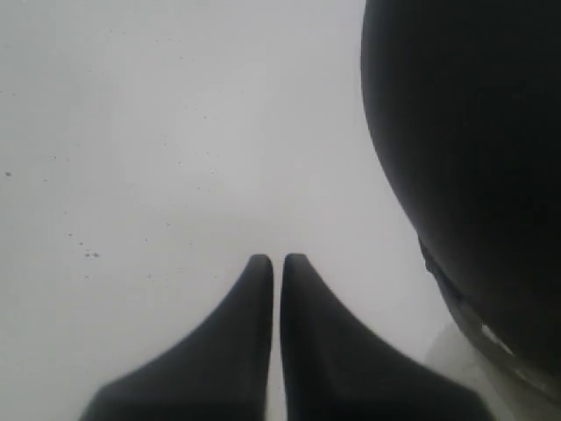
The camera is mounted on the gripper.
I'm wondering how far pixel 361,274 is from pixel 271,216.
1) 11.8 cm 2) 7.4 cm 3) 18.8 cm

3

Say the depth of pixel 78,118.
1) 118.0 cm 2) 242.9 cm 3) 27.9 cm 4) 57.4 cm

4

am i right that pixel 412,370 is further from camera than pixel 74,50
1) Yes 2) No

2

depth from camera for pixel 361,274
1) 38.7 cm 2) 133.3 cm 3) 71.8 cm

3

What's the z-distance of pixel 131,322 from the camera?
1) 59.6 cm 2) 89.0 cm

1

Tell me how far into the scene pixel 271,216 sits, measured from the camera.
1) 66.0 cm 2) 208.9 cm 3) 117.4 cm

1

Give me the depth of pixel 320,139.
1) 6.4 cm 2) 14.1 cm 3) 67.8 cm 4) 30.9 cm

3

